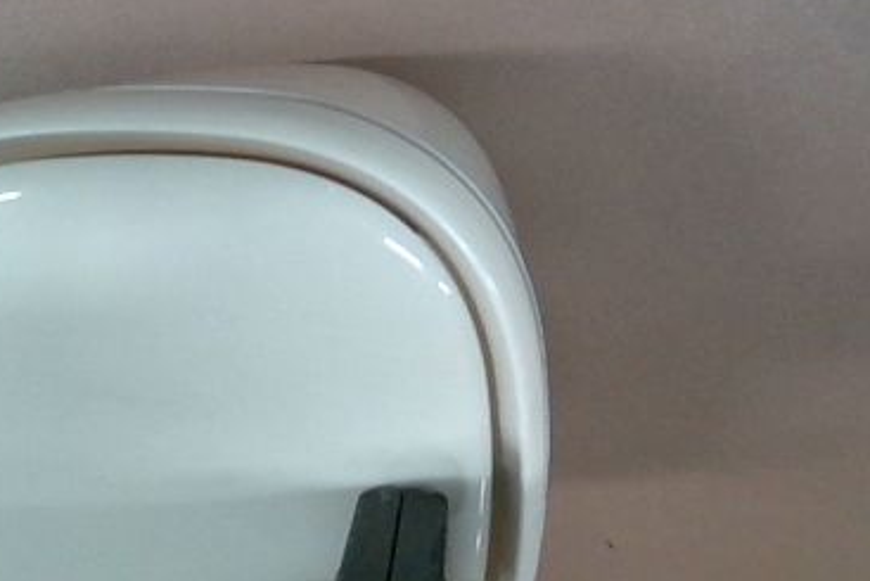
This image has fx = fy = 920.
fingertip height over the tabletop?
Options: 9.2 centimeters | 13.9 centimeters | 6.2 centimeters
13.9 centimeters
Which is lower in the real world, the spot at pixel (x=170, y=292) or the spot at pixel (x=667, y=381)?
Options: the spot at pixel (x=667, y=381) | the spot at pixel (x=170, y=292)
the spot at pixel (x=667, y=381)
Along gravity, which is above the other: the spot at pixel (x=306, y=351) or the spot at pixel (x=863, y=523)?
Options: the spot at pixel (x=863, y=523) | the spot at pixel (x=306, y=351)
the spot at pixel (x=306, y=351)
